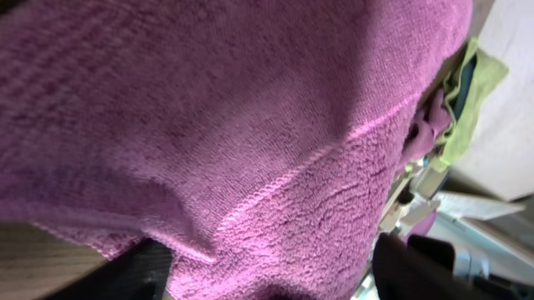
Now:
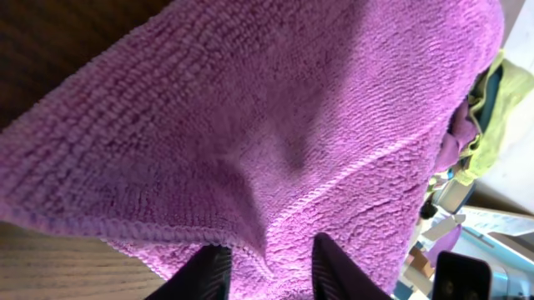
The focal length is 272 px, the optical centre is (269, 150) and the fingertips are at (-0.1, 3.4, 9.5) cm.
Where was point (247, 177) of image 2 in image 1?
[208, 161]
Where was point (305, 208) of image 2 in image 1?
[274, 195]
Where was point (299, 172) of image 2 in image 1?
[265, 157]
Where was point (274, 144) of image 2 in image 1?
[237, 127]
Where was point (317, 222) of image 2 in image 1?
[287, 208]
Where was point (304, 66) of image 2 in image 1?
[265, 42]
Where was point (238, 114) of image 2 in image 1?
[191, 93]
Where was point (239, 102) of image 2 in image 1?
[191, 79]
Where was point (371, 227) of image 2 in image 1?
[340, 211]
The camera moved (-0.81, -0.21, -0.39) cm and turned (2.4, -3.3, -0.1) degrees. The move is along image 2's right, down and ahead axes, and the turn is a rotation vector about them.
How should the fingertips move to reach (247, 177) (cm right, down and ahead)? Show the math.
In image 1: (208, 161)
Lens distortion: small
With the camera's turn undone = (208, 161) rotated by (-2.4, 3.3, 0.1) degrees = (224, 172)
Shift in x = 224 - 247 = -23 px
Pixels from centre = 224 - 269 = -45 px
Depth = (focal length * move right - pixels from centre * move ahead) / shift = (272 * (-0.81) - (-45) * (-0.39)) / (-23) = (-220.32 - 17.55) / (-23) = -237.87 / (-23) = 10.3 cm
Right of the camera = (x - centre x) * depth / focal length = (247 - 269) * 10.3 / 272 = -0.8 cm
Down from the camera = (y - centre y) * depth / focal length = (177 - 150) * 10.3 / 272 = 1.0 cm
Offset = (right, down, depth) - fingertips = (-0.8, 1.0, 10.3) - (-0.1, 3.4, 9.5) = (-0.7, -2.4, 0.8) cm
Would closing now pinch that exact spot? no
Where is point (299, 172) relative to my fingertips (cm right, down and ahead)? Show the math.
In image 1: (265, 157)
Lens distortion: small
With the camera's turn undone = (265, 157) rotated by (-2.4, 3.3, 0.1) degrees = (281, 168)
Shift in x = 281 - 299 = -18 px
Pixels from centre = 281 - 269 = 12 px
Depth = (focal length * move right - pixels from centre * move ahead) / shift = (272 * (-0.81) - 12 * (-0.39)) / (-18) = (-220.32 - (-4.68)) / (-18) = -215.64 / (-18) = 12.0 cm
Right of the camera = (x - centre x) * depth / focal length = (299 - 269) * 12.0 / 272 = 1.3 cm
Down from the camera = (y - centre y) * depth / focal length = (172 - 150) * 12.0 / 272 = 1.0 cm
Offset = (right, down, depth) - fingertips = (1.3, 1.0, 12.0) - (-0.1, 3.4, 9.5) = (1.4, -2.4, 2.5) cm
Would closing now pinch that exact spot? no
